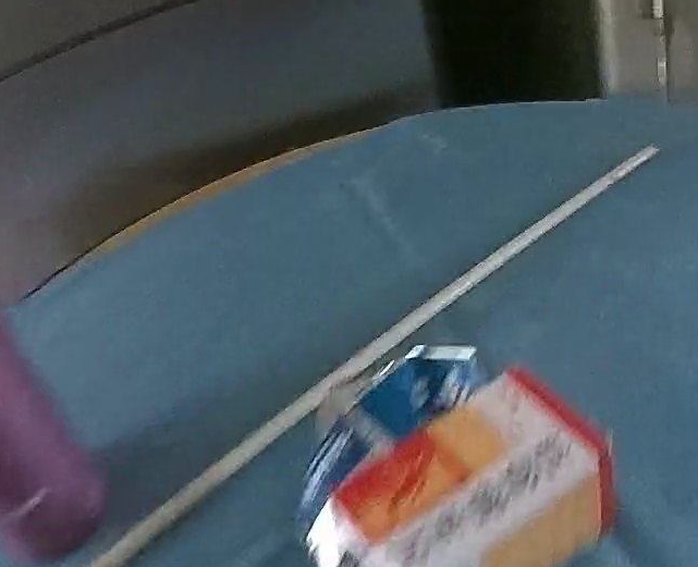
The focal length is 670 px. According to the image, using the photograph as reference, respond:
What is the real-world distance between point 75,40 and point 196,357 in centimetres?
38.0

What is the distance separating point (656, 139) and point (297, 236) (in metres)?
0.299

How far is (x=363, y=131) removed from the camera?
0.629m

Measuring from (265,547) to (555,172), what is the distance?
0.349 meters

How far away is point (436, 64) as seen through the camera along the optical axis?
70.2 cm

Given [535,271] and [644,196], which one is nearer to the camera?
[535,271]

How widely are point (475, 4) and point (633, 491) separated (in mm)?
1064

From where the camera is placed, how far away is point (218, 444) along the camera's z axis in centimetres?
31.2

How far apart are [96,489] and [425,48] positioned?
0.544m

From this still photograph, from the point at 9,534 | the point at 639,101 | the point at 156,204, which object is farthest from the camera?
the point at 156,204

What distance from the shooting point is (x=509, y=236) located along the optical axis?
16.19 inches

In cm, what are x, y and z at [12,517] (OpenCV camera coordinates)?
(-14.9, 9.3, 25.2)

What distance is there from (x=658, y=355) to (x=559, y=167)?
22.4 cm

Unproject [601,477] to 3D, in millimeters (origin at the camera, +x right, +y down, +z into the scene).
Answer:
(82, 60, 198)

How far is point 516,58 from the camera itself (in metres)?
1.029

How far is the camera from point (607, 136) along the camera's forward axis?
52.1 cm

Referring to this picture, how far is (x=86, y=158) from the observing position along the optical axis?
62.8 centimetres

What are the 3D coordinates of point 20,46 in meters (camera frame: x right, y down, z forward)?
(-0.307, -0.241, 0.554)

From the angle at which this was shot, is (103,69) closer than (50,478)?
No

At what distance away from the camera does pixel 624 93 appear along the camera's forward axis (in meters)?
0.780

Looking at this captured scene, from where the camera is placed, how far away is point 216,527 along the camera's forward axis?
0.878ft

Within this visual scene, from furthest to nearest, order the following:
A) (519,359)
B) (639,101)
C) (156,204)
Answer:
(156,204) → (639,101) → (519,359)
